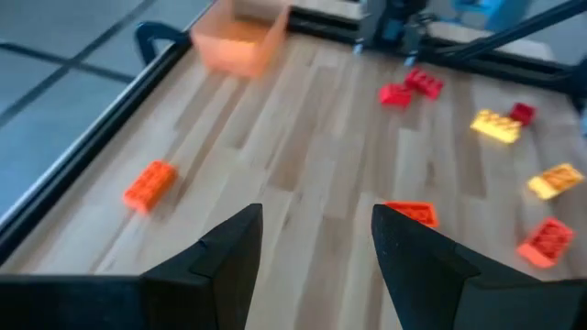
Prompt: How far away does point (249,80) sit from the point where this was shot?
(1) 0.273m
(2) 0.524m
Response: 2

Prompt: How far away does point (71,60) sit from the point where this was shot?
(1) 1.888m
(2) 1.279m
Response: 1

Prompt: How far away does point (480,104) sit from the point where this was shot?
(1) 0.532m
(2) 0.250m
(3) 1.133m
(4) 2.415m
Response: 1

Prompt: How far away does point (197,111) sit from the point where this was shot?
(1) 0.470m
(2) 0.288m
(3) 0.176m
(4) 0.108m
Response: 1

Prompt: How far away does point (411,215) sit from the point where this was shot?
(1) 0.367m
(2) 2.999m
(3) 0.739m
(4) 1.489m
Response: 1

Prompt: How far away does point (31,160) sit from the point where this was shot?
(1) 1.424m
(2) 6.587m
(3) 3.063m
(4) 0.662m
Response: 1

